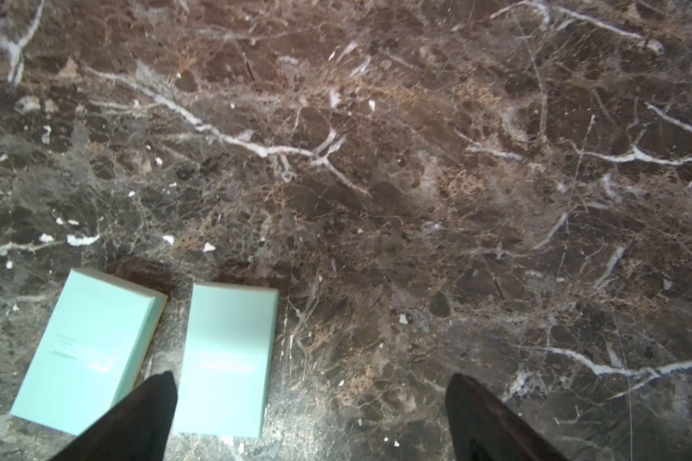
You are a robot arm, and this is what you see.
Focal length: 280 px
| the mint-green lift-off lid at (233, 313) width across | 50 millimetres |
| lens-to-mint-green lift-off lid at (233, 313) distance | 173 millimetres |
